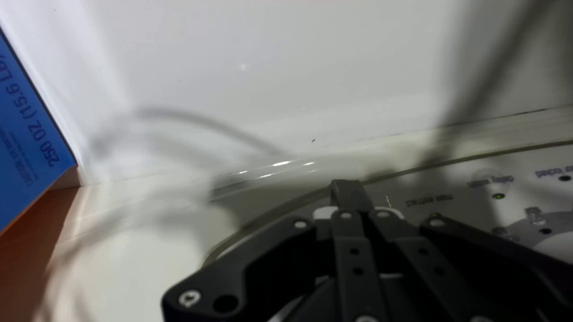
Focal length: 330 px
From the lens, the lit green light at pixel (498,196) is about 0.174 meters away.
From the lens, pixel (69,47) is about 0.172 meters away.
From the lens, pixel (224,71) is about 0.182 meters away.
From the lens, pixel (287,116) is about 0.197 meters away.
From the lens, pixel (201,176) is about 0.205 meters away.
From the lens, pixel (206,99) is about 0.190 meters away.
